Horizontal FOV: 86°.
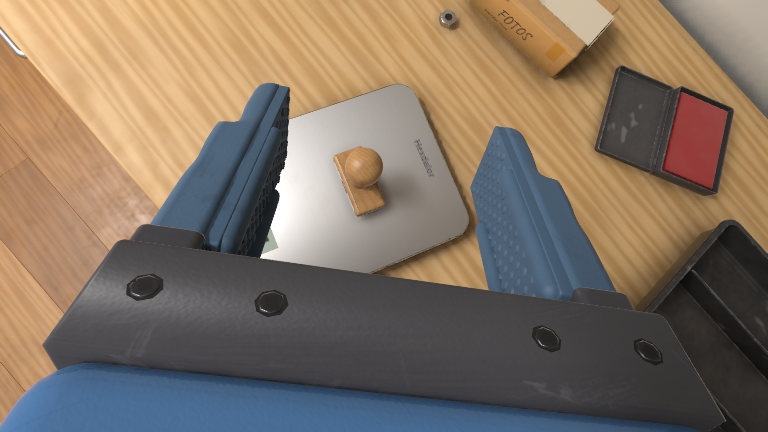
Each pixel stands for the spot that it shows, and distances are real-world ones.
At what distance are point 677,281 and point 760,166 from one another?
212 millimetres

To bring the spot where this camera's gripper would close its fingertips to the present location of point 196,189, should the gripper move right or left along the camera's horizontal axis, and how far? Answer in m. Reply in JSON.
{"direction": "left", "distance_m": 0.042}

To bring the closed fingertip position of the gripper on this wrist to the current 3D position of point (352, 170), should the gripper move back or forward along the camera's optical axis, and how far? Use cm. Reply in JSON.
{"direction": "forward", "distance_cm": 18.2}

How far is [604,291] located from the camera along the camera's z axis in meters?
0.089

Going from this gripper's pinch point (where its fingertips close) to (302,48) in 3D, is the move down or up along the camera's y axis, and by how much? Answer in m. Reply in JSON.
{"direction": "up", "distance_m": 0.149}

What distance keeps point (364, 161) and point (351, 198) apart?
0.064 meters

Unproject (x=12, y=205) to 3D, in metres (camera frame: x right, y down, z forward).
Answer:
(-1.034, -0.029, 1.159)

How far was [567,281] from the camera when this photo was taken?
0.303ft

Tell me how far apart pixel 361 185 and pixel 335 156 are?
61mm

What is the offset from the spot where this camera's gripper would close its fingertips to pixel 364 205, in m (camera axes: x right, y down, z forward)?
(-0.019, 0.017, 0.235)

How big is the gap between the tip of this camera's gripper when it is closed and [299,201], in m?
0.257

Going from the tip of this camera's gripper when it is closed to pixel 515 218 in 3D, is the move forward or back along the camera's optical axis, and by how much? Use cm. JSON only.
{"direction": "back", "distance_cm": 4.0}

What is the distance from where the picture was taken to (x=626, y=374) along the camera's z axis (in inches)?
2.52

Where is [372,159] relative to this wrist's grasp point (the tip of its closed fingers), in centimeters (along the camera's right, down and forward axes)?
(-1.1, -1.8, 18.2)

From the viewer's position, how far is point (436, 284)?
0.071 m

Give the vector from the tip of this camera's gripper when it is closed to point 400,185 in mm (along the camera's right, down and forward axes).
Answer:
(15, -3, 260)

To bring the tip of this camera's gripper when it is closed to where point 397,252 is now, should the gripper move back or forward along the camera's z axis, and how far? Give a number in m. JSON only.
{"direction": "forward", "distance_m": 0.249}

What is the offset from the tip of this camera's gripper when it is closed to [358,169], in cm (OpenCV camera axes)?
(-2.2, -1.0, 18.0)

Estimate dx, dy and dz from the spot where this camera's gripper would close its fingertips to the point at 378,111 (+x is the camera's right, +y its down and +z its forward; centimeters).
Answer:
(-0.7, -7.8, 26.9)

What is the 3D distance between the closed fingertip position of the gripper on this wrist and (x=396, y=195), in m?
0.258
